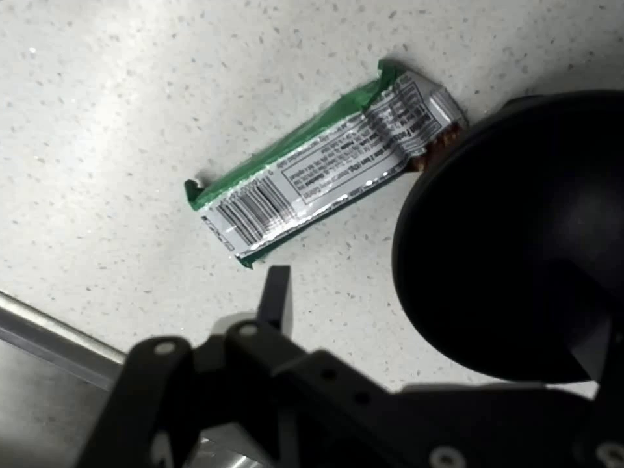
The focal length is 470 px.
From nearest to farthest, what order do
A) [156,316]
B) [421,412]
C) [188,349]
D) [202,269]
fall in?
[421,412], [188,349], [202,269], [156,316]

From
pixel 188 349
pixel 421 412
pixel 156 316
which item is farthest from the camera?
pixel 156 316

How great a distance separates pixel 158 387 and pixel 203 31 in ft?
0.53

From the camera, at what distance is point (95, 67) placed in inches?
8.60

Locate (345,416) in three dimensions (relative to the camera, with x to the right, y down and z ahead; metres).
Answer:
(0.006, 0.031, 0.079)

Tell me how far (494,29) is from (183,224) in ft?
0.58

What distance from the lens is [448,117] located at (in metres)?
0.20

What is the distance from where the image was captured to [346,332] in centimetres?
28.2

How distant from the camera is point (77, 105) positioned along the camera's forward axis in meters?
0.23

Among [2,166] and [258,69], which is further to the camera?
[2,166]

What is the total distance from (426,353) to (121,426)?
0.743 feet

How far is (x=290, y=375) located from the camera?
3.64 inches

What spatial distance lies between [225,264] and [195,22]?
126 millimetres

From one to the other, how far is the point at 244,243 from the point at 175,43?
0.310ft

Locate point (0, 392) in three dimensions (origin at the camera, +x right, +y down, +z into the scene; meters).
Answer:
(-0.363, 0.185, 0.570)

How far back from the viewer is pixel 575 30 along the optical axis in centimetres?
18.2

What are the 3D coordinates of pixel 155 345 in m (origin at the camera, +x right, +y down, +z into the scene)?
(-0.036, 0.025, 0.110)

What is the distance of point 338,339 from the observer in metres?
0.29

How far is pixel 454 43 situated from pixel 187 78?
117 millimetres

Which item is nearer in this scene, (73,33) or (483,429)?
(483,429)

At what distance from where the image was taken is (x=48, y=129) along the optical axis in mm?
238

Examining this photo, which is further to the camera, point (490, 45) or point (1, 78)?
point (1, 78)

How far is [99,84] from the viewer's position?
0.22m
